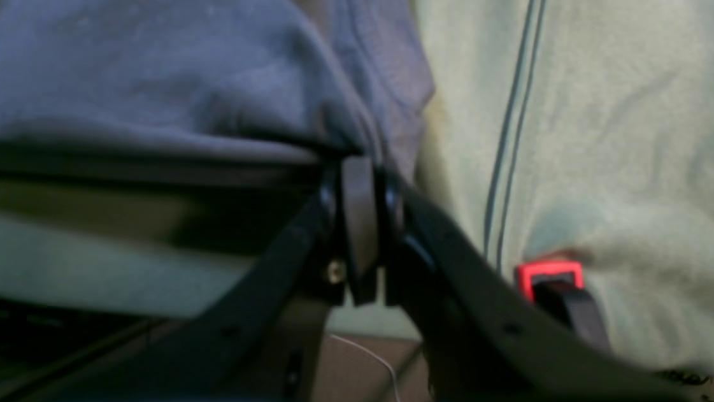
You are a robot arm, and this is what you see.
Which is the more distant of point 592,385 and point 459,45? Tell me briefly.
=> Looks like point 459,45.
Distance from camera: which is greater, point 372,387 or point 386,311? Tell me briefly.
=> Point 372,387 is deeper.
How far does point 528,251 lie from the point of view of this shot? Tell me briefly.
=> The camera is 164 millimeters from point 528,251.
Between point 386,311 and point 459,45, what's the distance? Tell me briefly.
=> Close to 135 millimeters.
